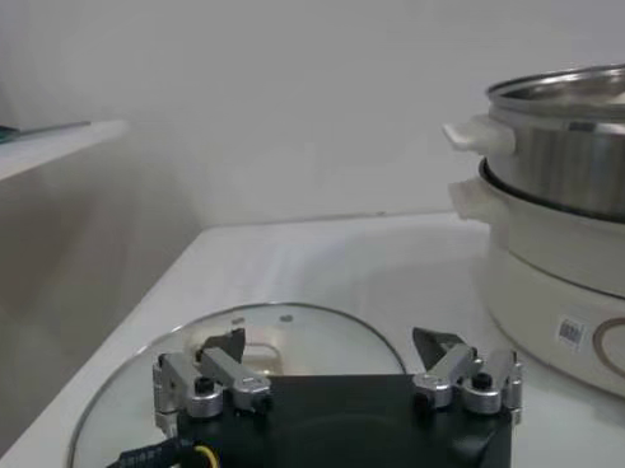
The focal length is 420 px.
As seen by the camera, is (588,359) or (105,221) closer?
(588,359)

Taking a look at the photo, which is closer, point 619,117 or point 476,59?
point 619,117

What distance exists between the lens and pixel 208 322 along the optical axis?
473mm

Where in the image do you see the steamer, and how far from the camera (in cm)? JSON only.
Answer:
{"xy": [610, 191], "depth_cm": 26.4}

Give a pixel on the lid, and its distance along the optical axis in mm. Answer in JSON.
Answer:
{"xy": [267, 333], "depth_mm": 337}

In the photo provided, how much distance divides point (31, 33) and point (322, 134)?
0.494 m

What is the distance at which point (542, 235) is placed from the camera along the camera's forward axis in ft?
1.042

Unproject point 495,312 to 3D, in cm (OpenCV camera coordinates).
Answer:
(17.7, 7.5, 40.3)

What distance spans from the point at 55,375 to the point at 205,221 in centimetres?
57.4

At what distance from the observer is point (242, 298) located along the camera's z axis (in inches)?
20.62

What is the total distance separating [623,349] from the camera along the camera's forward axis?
29.3 centimetres

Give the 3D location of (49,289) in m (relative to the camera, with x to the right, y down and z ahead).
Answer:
(-0.550, 0.115, 0.859)

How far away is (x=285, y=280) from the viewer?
0.553 metres

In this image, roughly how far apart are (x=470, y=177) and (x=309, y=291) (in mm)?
344

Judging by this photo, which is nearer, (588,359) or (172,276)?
(588,359)

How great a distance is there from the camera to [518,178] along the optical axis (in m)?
0.329

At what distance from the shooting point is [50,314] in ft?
2.912

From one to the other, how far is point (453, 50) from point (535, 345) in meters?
0.443

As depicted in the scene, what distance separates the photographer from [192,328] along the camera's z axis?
1.534 ft
